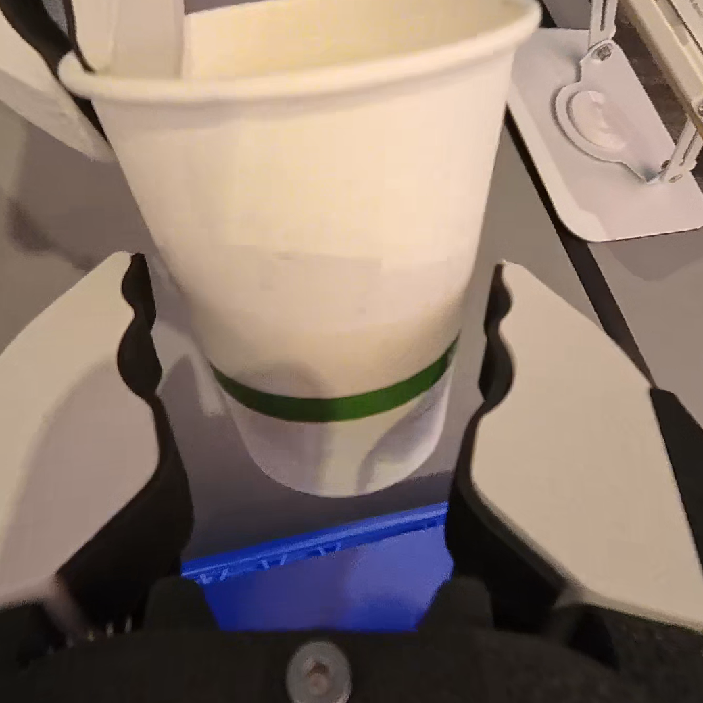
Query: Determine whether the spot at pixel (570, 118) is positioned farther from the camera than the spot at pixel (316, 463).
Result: Yes
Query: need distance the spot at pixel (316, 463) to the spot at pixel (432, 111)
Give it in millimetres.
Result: Approximately 88 millimetres
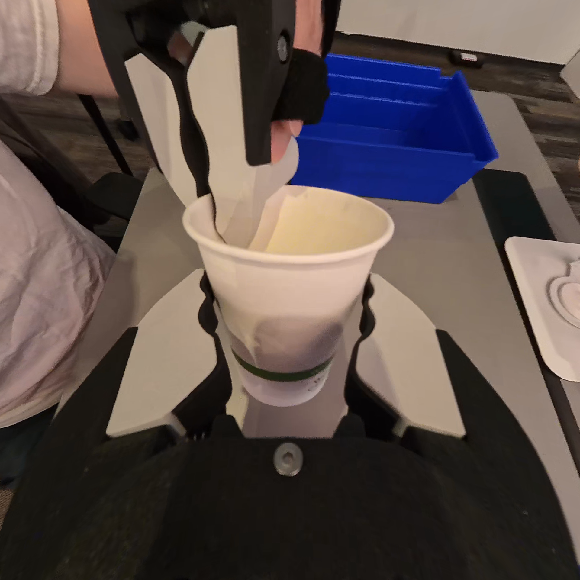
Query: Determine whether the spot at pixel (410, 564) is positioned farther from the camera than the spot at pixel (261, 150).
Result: No
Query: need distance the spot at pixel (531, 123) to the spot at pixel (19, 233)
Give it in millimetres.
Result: Approximately 3002 millimetres
